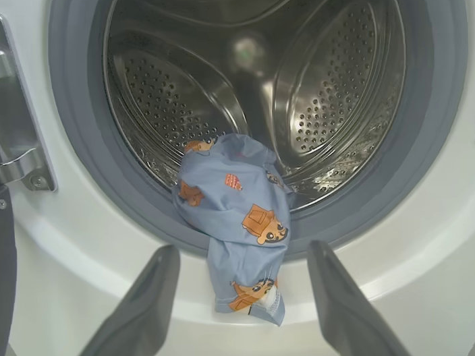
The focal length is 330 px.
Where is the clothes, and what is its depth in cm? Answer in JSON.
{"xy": [234, 204], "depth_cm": 33.7}
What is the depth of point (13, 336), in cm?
37.4
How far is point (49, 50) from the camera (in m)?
0.24
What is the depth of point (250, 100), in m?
0.61
